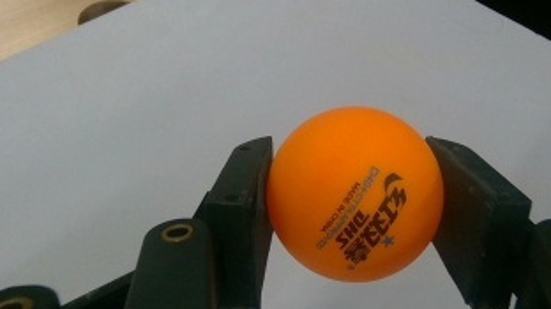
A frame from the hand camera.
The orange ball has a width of 4.1 centimeters.
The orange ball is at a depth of 8.2 centimeters.
